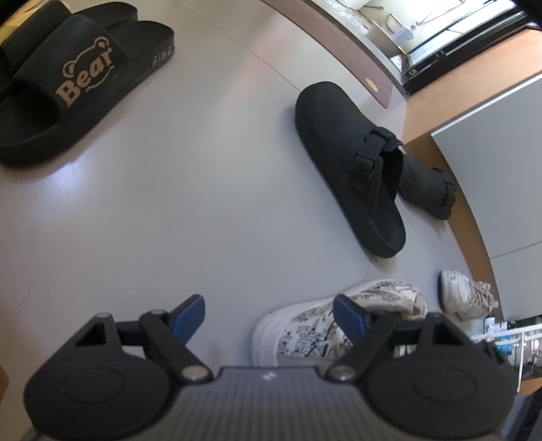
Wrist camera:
Is the spot at x=357, y=276 more distant from the camera than 520 mm? -> No.
What's the camera's distance to the spot at x=451, y=263? Roughly is fine. -> 592 mm.
Report the point-to-point distance between the spot at x=89, y=105 and the spot at x=167, y=352. Roughly is fine. -> 249 mm.
